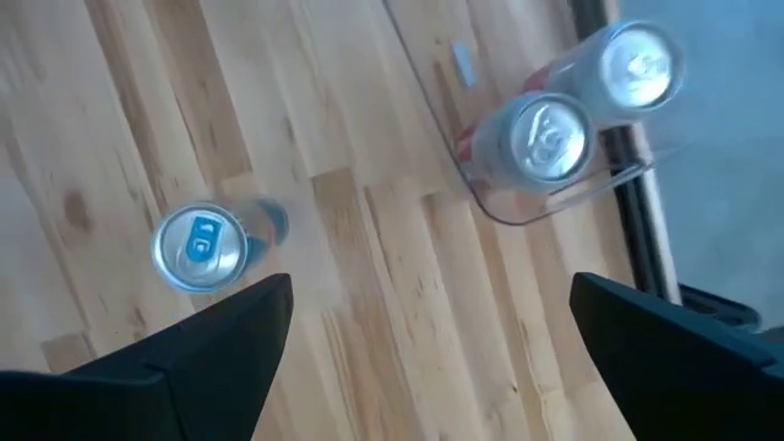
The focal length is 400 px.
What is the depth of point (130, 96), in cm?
33.3
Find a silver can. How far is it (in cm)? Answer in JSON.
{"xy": [527, 148], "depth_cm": 24.2}
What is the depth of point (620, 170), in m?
0.375
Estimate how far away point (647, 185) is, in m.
0.374
